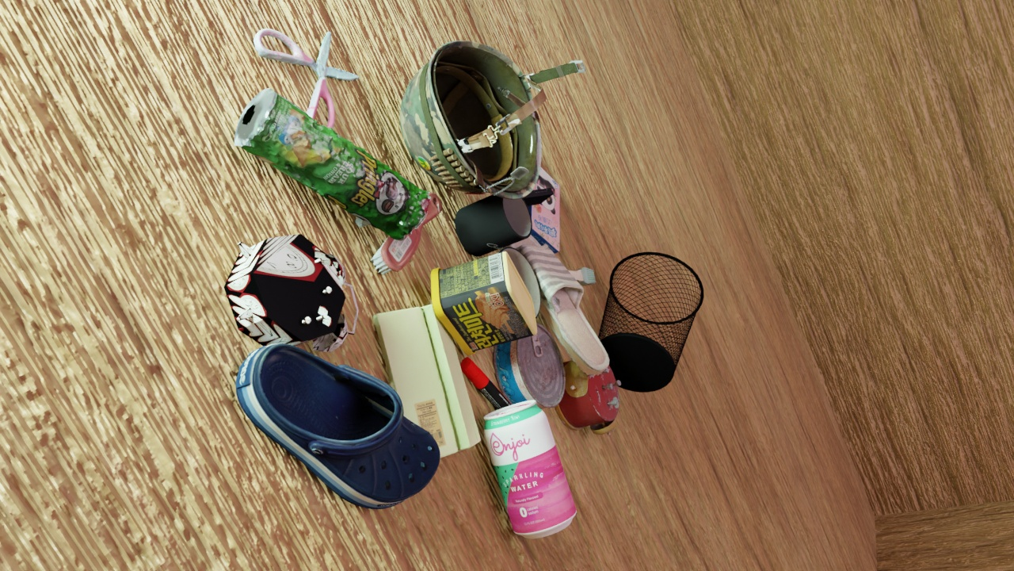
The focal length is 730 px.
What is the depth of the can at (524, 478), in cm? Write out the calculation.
Opposite edges: (507, 405), (549, 535)
Actual span across the view ≈ 18.2 cm
Span in the image = sqrt((549 - 507)^2 + (535 - 405)^2) = 137 px
Distance from the camera = focal length * actual span / span in the image = 730 * 18.2 / 137 = 97.0 cm
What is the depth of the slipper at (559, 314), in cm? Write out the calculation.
Opposite edges: (530, 237), (595, 374)
Actual span across the view ≈ 24.2 cm
Span in the image = sqrt((595 - 530)^2 + (374 - 237)^2) = 152 px
Distance from the camera = focal length * actual span / span in the image = 730 * 24.2 / 152 = 116.2 cm
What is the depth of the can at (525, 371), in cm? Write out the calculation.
Opposite edges: (540, 324), (541, 407)
Actual span across the view ≈ 12.4 cm
Span in the image = sqrt((541 - 540)^2 + (407 - 324)^2) = 83 px
Distance from the camera = focal length * actual span / span in the image = 730 * 12.4 / 83 = 109.1 cm
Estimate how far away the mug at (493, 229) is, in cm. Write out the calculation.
Opposite edges: (457, 236), (529, 209)
Actual span across the view ≈ 11.5 cm
Span in the image = sqrt((529 - 457)^2 + (236 - 209)^2) = 77 px
Distance from the camera = focal length * actual span / span in the image = 730 * 11.5 / 77 = 109.0 cm
